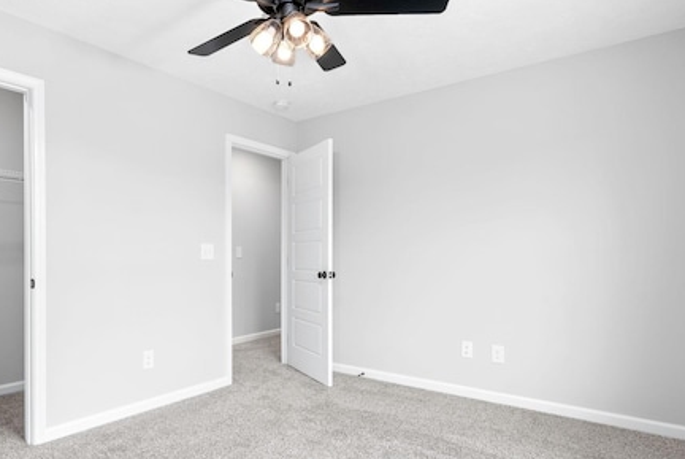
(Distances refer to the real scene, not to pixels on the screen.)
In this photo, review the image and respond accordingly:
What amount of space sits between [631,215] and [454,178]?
1151mm

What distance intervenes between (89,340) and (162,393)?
71cm

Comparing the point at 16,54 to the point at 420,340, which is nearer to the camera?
the point at 16,54

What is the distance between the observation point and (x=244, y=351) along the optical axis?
4.76 metres

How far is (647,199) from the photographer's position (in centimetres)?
305

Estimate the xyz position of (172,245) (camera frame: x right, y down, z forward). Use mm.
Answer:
(-1272, 121, 3218)

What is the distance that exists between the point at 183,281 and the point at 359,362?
5.77ft

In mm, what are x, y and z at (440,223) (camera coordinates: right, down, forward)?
(746, -38, 3746)

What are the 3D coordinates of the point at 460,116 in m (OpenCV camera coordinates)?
(0.88, -0.85, 3.70)

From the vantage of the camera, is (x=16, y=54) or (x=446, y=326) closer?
(x=16, y=54)

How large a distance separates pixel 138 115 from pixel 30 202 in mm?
962

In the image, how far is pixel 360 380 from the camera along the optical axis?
12.8 ft

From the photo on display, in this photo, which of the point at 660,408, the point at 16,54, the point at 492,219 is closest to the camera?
the point at 16,54

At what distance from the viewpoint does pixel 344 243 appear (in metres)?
4.22

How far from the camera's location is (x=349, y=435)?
2.69 m

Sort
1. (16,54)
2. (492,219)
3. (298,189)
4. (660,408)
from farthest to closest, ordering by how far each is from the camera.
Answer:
(298,189), (492,219), (660,408), (16,54)

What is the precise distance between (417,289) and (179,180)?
209 cm

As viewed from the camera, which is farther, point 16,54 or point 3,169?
point 3,169

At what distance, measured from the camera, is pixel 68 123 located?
261 centimetres

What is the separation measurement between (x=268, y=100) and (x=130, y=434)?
2.79m

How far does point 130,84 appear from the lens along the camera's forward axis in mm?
2981

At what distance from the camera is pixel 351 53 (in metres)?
3.07

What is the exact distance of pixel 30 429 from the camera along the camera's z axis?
7.61ft
